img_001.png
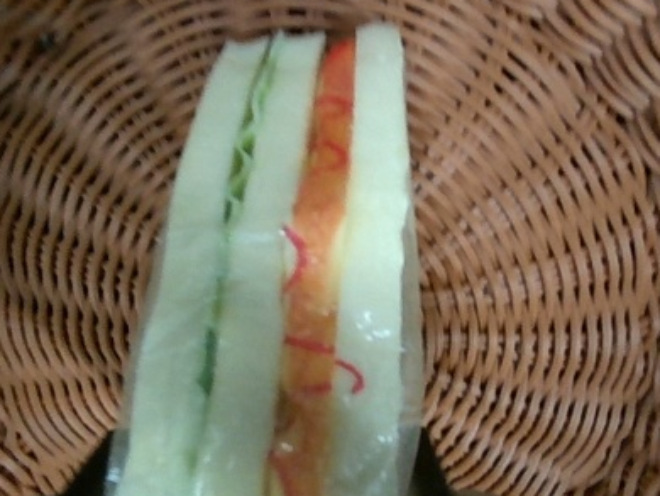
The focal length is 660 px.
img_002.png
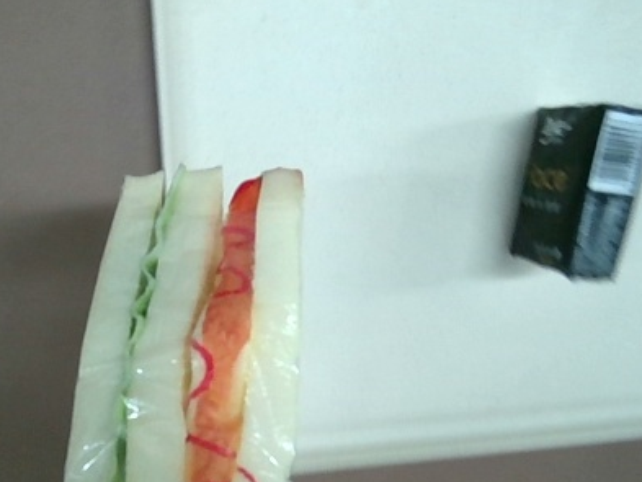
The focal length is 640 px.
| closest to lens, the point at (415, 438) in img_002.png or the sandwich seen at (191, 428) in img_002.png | the sandwich seen at (191, 428) in img_002.png |
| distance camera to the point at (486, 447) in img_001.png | 8.3 in |
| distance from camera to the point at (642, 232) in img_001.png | 7.3 in |
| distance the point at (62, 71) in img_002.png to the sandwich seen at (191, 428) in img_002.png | 8.2 in |
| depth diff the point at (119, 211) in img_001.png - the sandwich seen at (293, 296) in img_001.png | 3.2 in |
